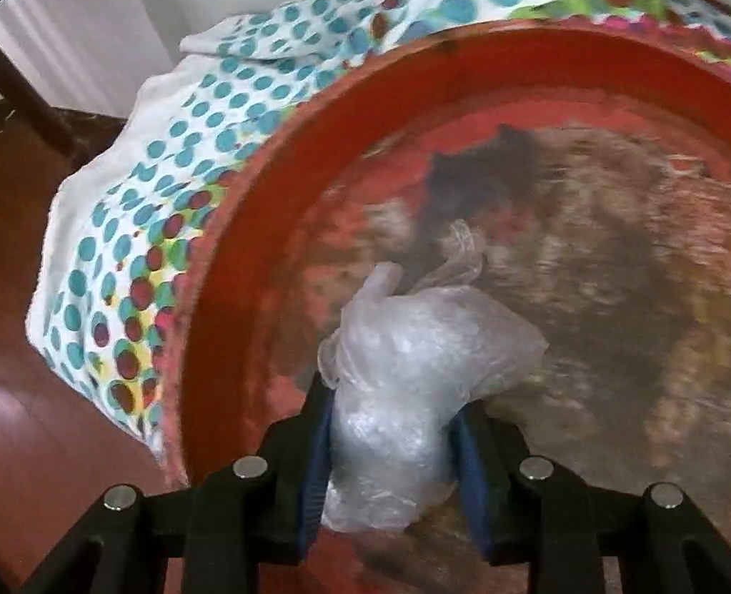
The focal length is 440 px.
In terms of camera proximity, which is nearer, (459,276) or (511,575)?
(511,575)

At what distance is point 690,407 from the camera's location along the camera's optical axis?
13.5 centimetres

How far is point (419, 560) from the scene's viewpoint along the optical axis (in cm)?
13.4

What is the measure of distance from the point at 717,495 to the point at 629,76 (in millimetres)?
202

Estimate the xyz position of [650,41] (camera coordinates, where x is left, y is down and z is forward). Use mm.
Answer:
(-141, -125, 157)

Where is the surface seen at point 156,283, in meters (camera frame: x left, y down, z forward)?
(0.163, -0.008, 0.314)

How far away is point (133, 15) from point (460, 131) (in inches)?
29.28

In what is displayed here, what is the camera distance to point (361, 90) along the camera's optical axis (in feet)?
0.56

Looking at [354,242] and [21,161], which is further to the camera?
[21,161]

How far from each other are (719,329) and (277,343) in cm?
18.8

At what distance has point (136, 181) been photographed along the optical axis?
388mm

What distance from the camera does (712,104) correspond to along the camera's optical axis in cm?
15.8

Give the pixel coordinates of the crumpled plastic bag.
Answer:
(419, 344)

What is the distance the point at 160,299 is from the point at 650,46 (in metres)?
0.36

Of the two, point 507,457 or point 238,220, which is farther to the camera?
point 238,220

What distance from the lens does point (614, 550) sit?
0.06 meters

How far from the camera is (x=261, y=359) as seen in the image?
0.17m

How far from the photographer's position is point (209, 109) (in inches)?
17.32
